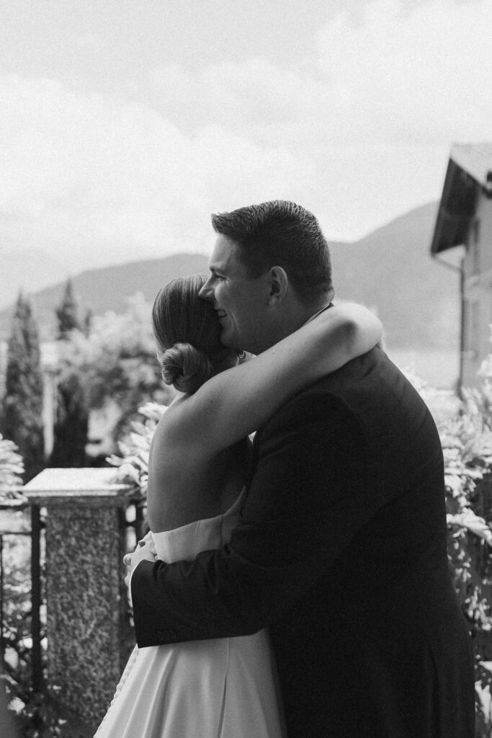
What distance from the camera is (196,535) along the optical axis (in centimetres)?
153

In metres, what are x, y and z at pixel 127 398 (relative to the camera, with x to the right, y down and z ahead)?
(-4.32, 1.09, 30.20)

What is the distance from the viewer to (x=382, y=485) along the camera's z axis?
1420 millimetres

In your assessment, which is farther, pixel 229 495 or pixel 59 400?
pixel 59 400

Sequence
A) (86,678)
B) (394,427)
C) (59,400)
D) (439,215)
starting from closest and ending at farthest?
(394,427), (86,678), (439,215), (59,400)

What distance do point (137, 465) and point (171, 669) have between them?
6.19ft

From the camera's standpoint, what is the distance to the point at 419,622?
4.85 ft

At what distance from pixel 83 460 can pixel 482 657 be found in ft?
90.5

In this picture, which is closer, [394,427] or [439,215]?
[394,427]

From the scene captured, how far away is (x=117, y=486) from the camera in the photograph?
3.30 metres

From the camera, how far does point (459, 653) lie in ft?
5.10

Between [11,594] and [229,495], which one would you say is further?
[11,594]

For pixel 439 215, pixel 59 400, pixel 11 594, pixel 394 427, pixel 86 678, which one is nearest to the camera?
pixel 394 427

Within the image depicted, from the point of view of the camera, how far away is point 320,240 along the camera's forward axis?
154cm

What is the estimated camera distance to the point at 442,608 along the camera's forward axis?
4.99 ft

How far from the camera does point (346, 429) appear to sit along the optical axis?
138 centimetres

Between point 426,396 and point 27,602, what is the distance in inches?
83.9

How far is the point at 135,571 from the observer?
161 centimetres

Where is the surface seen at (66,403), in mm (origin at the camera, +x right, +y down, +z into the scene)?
(-6746, 1287, 31031)

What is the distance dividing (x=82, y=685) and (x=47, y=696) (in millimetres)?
161

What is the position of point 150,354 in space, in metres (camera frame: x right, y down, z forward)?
(-3.48, -0.51, 30.17)

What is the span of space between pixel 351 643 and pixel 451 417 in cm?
212

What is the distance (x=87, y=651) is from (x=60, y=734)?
330mm
